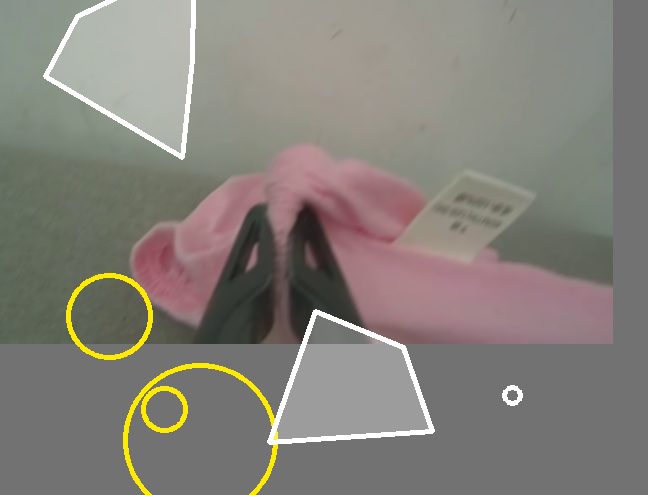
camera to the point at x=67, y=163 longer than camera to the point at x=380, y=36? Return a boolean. False
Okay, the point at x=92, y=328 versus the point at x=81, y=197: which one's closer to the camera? The closer one is the point at x=92, y=328.
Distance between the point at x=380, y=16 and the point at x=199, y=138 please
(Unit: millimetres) That's roughly 239 millimeters.
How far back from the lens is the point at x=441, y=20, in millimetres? That's 430 millimeters.
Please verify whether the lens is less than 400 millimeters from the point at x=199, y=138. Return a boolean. False
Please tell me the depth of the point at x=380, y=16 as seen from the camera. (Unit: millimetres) Around 418 millimeters.
